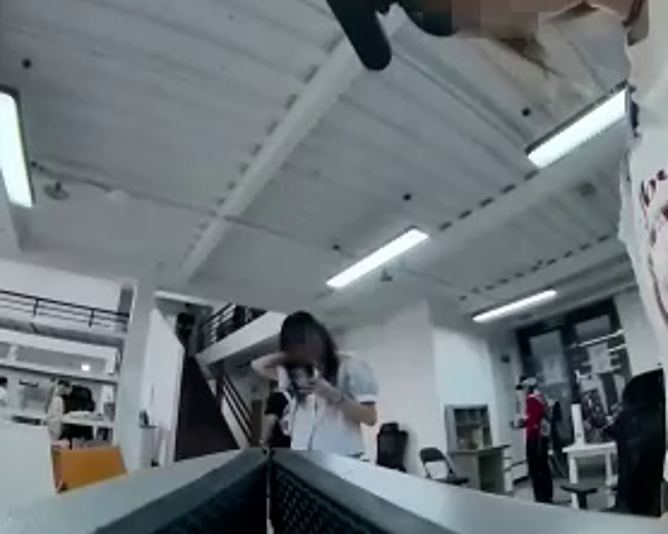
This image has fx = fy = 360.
From the camera's viewpoint, is the surface at (169, 405) closer in than the surface at (118, 220)? Return a boolean. false
Camera distance of the surface at (464, 42) (m)? 1.89 m
Verify: the surface at (376, 109) has smaller depth from the camera than the surface at (501, 181). Return a boolean. true
What distance is the surface at (94, 337) from the camera at (m)? 3.16 m
Looking at this photo, what's the depth of the surface at (147, 203) (m)? 2.88 m
In the actual world, the surface at (376, 109) is how far from the surface at (118, 220) (m)? 2.58 m
How far is the surface at (501, 181) away from the surface at (94, 337) (m)? 4.16 m
